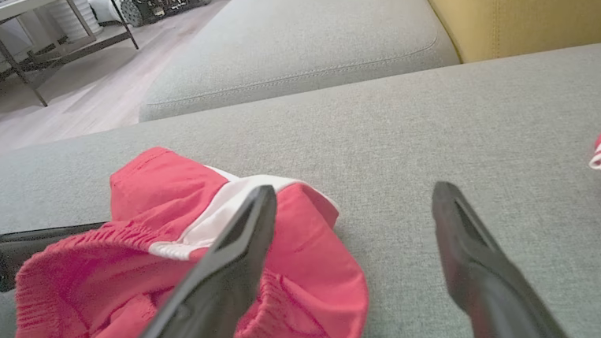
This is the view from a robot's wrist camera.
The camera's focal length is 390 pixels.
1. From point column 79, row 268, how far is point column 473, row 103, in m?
0.302m
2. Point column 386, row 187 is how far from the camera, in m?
0.262m
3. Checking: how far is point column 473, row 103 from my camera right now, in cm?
32.2cm
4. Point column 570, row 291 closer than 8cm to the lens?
no
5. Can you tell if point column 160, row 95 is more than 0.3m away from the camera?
yes
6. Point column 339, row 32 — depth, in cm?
64.7cm
